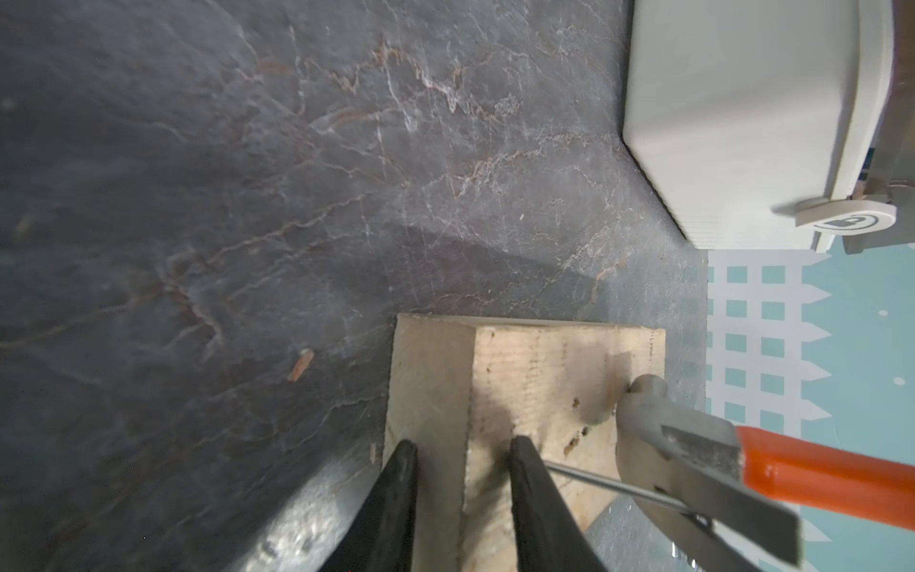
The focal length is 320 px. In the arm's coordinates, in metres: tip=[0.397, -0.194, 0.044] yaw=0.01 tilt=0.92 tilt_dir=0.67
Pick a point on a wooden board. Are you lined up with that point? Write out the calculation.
Wooden board: pixel (491, 380)
Where the gripper would land if it went straight down: (461, 458)
Error right in the picture ≈ 0.000 m
Error up in the picture ≈ 0.023 m
Picture right, in the arm's axes = (cos(yaw), sin(yaw)) = (cos(0.01), sin(0.01)) = (1.000, 0.010)
Picture up, in the arm's axes = (-sin(yaw), cos(yaw)) = (-0.010, 1.000)
Move = error right × picture right + error up × picture up = 0.000 × (1.000, 0.010) + 0.023 × (-0.010, 1.000) = (0.000, 0.023) m
Goal = tip + move = (0.397, -0.194) + (0.000, 0.023) = (0.397, -0.171) m
Length of the move = √(0.000² + 0.023²) = 0.023 m
Lined up (within 0.02 m)? 0.023 ≥ 0.02, so no
